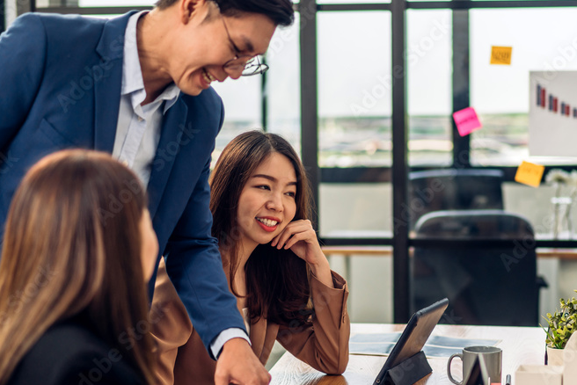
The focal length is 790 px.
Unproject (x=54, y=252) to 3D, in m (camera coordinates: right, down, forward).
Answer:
(-0.32, 0.08, 1.09)

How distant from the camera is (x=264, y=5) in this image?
1389 mm

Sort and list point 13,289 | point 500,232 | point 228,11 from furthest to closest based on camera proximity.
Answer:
point 500,232, point 228,11, point 13,289

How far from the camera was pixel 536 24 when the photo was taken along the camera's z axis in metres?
3.72

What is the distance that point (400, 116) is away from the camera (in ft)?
12.6

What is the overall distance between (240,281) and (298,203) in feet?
0.89

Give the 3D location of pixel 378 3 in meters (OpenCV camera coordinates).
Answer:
(0.44, -0.91, 3.83)

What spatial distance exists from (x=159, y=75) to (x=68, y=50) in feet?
0.56

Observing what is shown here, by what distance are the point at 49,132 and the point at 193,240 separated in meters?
0.43

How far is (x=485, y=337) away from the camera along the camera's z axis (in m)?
2.27

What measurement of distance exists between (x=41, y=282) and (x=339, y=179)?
9.58 ft

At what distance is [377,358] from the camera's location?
2095mm

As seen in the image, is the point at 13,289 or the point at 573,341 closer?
the point at 13,289

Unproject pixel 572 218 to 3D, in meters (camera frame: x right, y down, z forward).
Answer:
(1.37, 0.13, 3.76)

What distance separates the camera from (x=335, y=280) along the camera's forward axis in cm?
206

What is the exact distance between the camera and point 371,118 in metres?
3.90

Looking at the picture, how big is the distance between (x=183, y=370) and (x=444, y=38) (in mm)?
2396

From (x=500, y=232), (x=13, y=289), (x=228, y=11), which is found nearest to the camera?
(x=13, y=289)

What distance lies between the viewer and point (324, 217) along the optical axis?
13.1ft

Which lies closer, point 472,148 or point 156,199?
point 156,199

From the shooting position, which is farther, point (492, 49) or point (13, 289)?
point (492, 49)

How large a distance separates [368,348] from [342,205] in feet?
5.90

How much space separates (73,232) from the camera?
1094 millimetres
